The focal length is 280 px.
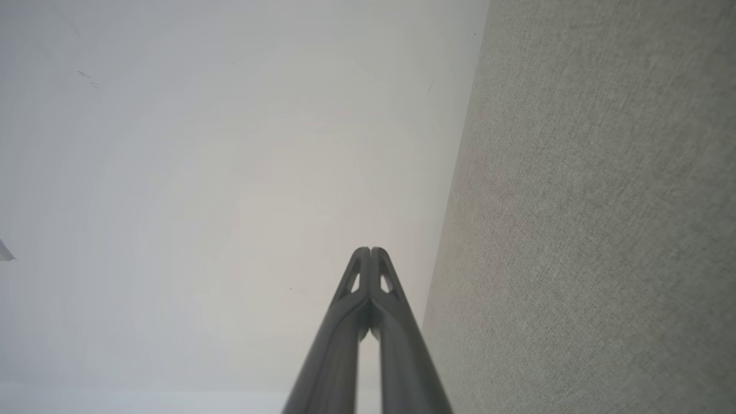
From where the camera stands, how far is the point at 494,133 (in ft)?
0.857

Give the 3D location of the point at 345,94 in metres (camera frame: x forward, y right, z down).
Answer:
(0.477, -0.035, -0.187)

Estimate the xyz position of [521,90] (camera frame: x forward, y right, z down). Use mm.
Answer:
(218, 120, -89)

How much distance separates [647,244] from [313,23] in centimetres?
48.0

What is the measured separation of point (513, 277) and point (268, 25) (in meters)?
0.475

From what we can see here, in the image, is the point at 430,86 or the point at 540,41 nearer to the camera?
the point at 540,41

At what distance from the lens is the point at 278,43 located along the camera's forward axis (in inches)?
17.40

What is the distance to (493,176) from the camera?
26.0cm

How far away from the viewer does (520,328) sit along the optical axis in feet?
0.701

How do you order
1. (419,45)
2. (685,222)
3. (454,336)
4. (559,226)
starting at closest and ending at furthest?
1. (685,222)
2. (559,226)
3. (454,336)
4. (419,45)

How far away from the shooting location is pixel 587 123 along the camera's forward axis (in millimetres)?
153

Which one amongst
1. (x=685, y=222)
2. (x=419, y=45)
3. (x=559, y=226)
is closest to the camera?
(x=685, y=222)

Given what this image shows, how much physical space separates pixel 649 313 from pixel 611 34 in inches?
5.30

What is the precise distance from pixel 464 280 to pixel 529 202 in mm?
150

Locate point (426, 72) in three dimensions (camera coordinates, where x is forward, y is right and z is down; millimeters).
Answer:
(476, 101, -224)

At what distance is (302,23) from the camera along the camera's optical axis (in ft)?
1.423

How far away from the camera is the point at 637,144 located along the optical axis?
124 millimetres

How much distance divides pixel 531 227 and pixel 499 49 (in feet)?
0.558

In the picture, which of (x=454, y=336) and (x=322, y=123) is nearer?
(x=454, y=336)

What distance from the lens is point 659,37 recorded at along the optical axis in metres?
0.113

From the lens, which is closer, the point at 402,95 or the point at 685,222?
the point at 685,222

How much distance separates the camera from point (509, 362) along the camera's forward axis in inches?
9.05

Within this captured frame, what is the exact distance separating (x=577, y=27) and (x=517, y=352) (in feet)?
0.736
